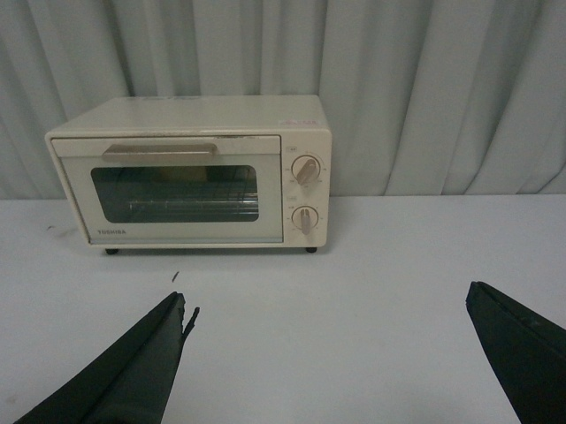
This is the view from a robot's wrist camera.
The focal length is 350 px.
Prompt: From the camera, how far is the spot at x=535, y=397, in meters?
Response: around 0.078 meters

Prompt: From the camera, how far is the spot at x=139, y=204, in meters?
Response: around 0.478 meters

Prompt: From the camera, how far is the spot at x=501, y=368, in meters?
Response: around 0.086 meters

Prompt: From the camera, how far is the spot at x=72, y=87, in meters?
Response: around 0.563 meters

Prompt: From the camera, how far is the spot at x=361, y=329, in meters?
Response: around 0.418 meters

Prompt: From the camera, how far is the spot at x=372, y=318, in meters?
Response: around 0.434 meters

